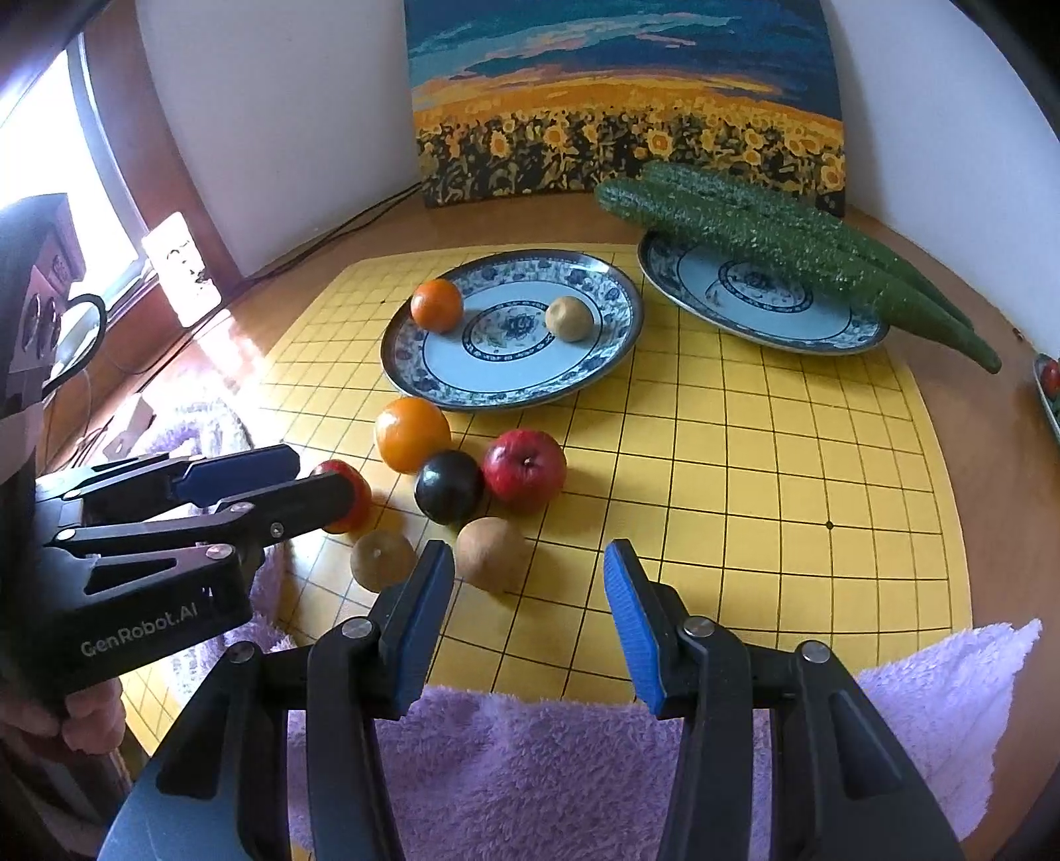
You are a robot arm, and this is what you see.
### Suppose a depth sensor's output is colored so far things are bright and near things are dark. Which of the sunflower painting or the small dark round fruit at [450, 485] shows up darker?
the small dark round fruit

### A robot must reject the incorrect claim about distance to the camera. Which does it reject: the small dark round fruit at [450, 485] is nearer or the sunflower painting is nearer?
the sunflower painting is nearer

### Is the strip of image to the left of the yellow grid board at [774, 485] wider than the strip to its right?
yes

